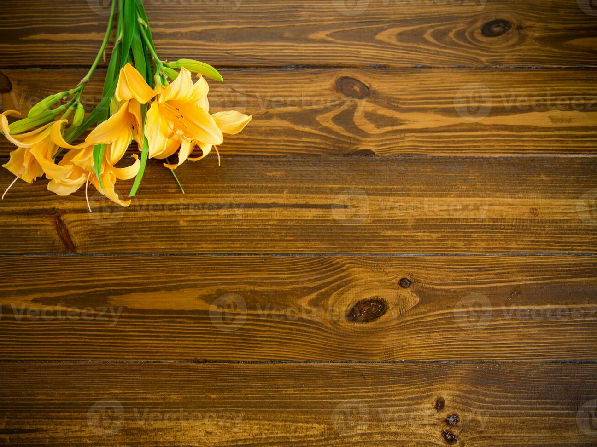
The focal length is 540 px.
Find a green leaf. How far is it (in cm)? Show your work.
Pixel: (143, 155)
Edge pixels: (134, 196), (147, 104)
Span in the image = √((147 − 134)² + (196 − 104)²) = 93 px
True span ≈ 9.2 cm
Distance from the camera = focal length × true span / span in the image = 540 × 9.2 / 93 = 53.4 cm
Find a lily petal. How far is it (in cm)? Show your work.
Pixel: (157, 131)
Edge pixels: (155, 103), (158, 154)
Span in the image = √((158 − 155)² + (154 − 103)²) = 51 px
True span ≈ 5.2 cm
Distance from the camera = focal length × true span / span in the image = 540 × 5.2 / 51 = 55.1 cm
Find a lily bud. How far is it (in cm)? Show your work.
Pixel: (197, 68)
Edge pixels: (166, 63), (221, 75)
Span in the image = √((221 − 166)² + (75 − 63)²) = 56 px
True span ≈ 5.9 cm
Distance from the camera = focal length × true span / span in the image = 540 × 5.9 / 56 = 56.9 cm
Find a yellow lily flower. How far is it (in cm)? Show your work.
Pixel: (190, 144)
Edge pixels: (164, 166), (237, 111)
Span in the image = √((237 − 164)² + (166 − 111)²) = 91 px
True span ≈ 10.2 cm
Distance from the camera = focal length × true span / span in the image = 540 × 10.2 / 91 = 60.5 cm
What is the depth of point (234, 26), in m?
0.720
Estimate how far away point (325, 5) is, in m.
0.722
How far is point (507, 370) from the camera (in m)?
0.730
